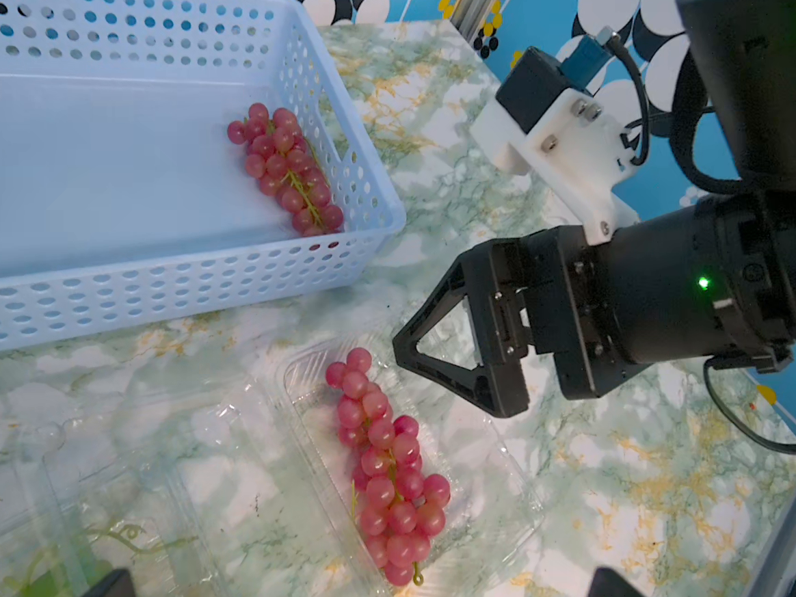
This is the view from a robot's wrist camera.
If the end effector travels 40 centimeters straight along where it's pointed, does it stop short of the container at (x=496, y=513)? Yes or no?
no
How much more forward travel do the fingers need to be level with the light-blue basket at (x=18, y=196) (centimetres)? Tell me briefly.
27.8 centimeters from the fingertips.
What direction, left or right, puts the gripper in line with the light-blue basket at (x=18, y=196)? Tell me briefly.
left
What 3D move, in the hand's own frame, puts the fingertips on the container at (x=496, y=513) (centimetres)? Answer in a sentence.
In the end effector's own frame, reaching the container at (x=496, y=513) takes a move of 11.2 centimeters to the right, 18.8 centimeters down and 19.5 centimeters forward.
